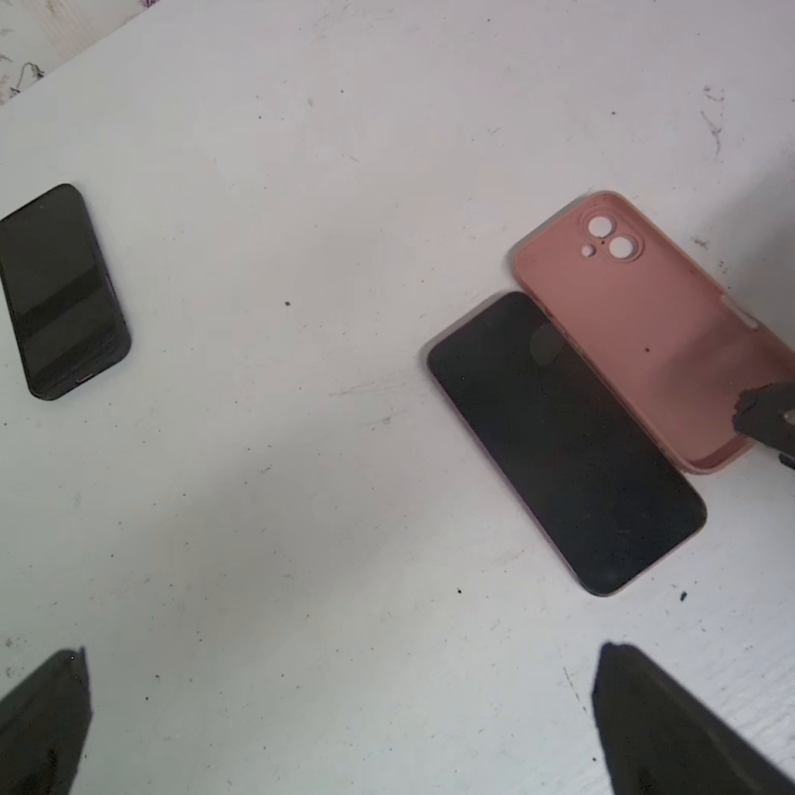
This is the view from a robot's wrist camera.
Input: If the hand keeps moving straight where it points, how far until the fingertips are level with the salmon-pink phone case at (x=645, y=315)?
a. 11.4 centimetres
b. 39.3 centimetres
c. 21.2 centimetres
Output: c.
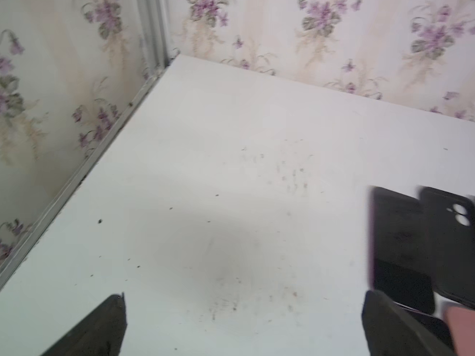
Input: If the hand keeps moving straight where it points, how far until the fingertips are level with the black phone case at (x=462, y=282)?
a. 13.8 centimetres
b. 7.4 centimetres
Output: a.
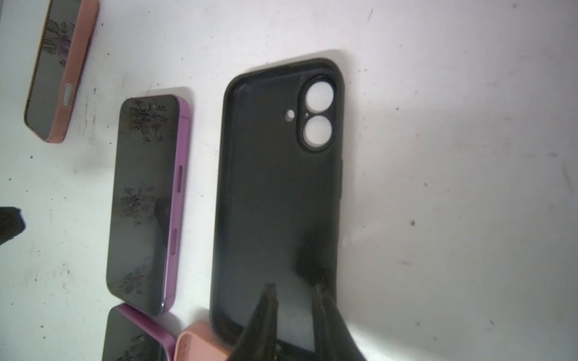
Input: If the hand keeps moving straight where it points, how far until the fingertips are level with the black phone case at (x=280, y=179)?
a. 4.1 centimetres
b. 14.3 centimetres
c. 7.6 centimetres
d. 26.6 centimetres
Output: a.
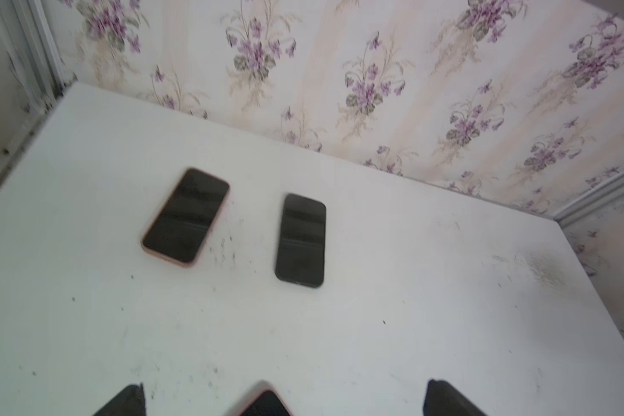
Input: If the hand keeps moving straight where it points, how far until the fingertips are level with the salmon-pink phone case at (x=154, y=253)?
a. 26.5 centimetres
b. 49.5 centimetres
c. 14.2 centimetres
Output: a.
